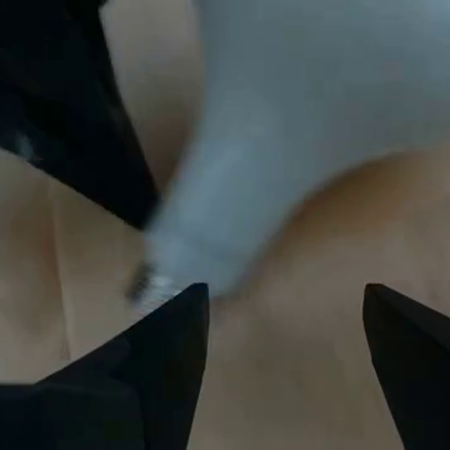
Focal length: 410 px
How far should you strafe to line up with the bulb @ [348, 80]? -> It's 1.3 centimetres right.
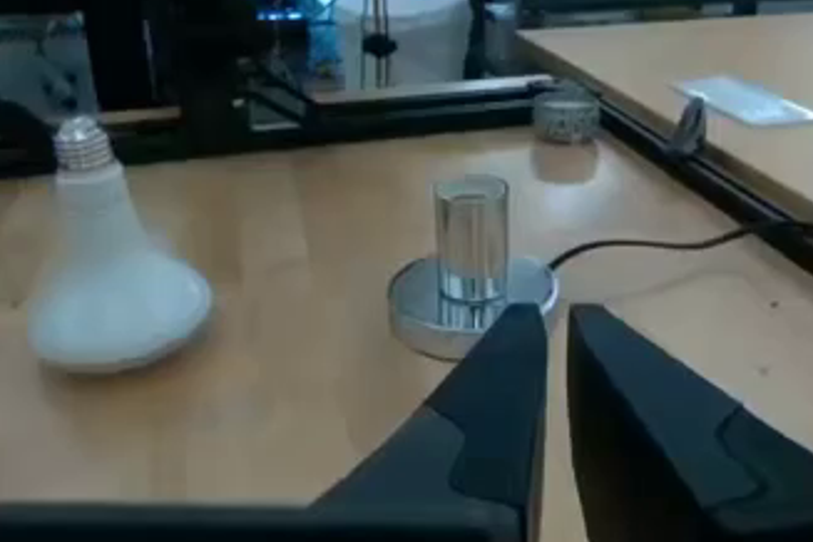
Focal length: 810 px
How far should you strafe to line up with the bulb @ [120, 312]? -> It's 18.5 centimetres left.
